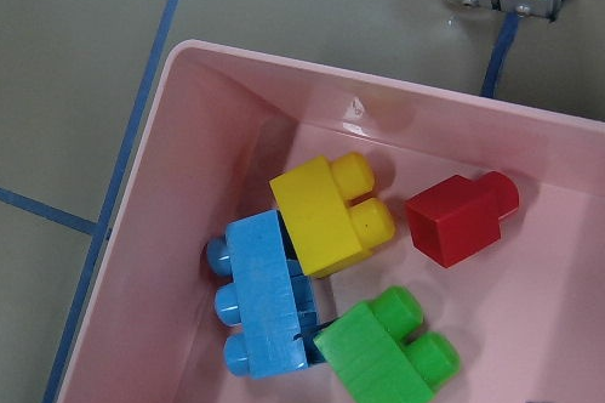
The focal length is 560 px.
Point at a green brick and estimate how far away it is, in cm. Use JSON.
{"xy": [383, 363], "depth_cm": 30.3}
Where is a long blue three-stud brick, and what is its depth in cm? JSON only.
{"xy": [266, 294], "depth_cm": 33.4}
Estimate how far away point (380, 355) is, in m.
0.304
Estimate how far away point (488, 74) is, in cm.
33.9
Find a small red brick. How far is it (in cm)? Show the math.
Location: (460, 220)
Endpoints: (412, 240), (517, 188)
Span in pixels = sqrt((517 - 412)^2 + (240 - 188)^2) = 117 px
Real span: about 6.3 cm
Distance from the camera = focal length * real span / span in pixels = 560 * 6.3 / 117 = 30.2 cm
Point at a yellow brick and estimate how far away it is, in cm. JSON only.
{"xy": [327, 215], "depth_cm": 32.7}
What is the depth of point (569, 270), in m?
0.308
